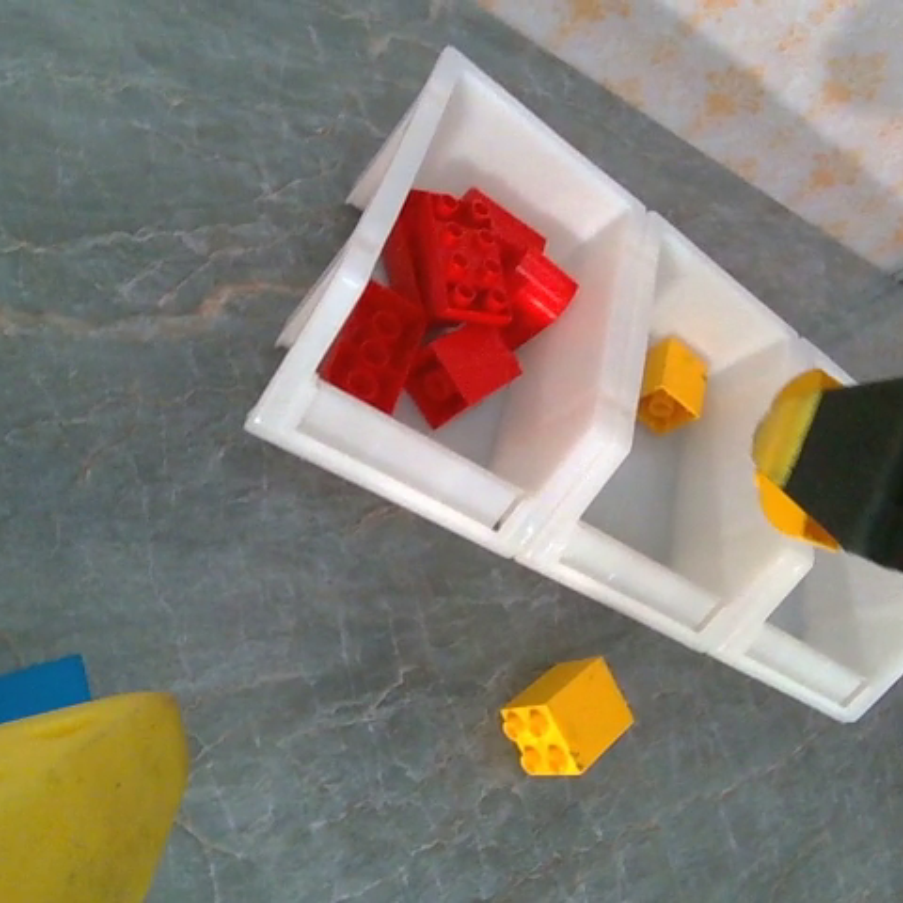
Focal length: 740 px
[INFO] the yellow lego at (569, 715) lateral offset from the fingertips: right: 11 millimetres
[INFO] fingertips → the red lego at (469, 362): 244 millimetres
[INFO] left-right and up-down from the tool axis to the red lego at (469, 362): left: 32 millimetres / down: 33 millimetres
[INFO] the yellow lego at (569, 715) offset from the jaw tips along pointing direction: 152 millimetres
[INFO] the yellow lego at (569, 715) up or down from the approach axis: down
